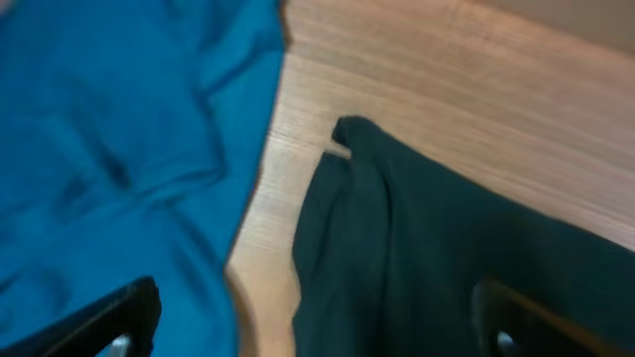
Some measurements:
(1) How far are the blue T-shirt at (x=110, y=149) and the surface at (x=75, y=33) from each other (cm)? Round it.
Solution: 11 cm.
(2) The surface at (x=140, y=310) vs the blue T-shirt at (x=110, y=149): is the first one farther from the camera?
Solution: No.
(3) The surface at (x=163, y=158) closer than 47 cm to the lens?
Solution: Yes.
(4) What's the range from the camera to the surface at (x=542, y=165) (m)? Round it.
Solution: 0.27 m.
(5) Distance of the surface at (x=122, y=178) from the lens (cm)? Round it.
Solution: 25 cm.
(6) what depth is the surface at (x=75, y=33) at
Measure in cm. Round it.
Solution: 27 cm.
